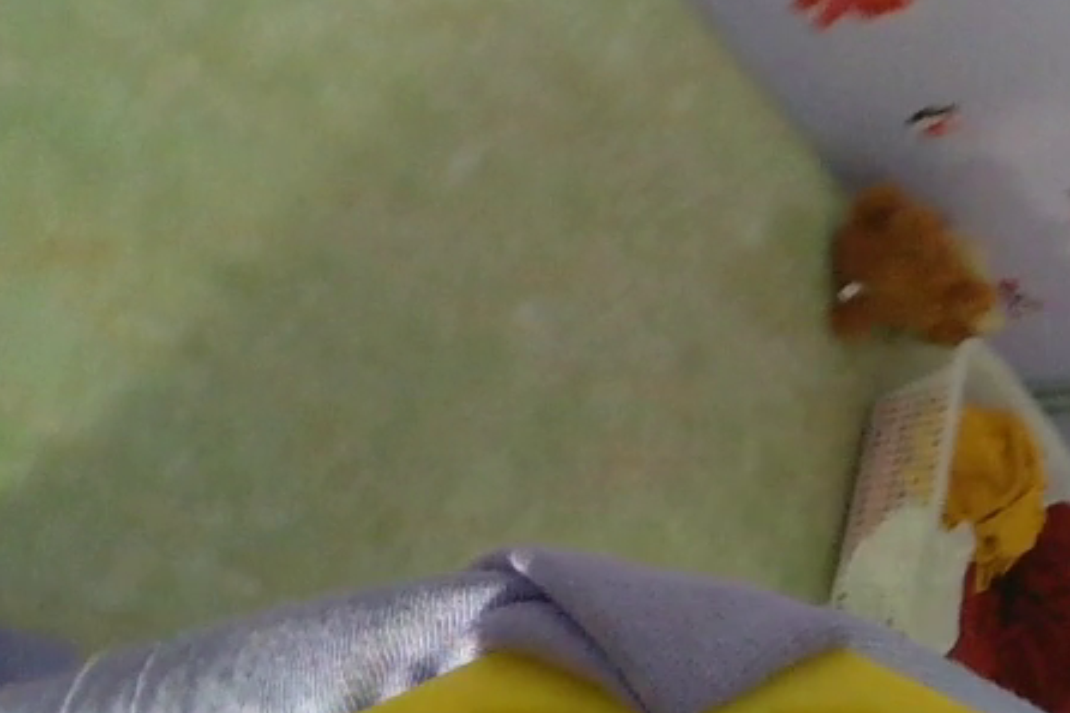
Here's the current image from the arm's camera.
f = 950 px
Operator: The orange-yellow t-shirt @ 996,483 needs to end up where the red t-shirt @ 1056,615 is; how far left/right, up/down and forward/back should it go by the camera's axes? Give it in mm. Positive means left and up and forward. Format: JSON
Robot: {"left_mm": -60, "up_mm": -115, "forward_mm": 27}
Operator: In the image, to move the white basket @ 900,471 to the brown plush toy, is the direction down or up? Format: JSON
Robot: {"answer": "up"}
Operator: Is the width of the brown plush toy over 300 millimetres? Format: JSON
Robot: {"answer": false}
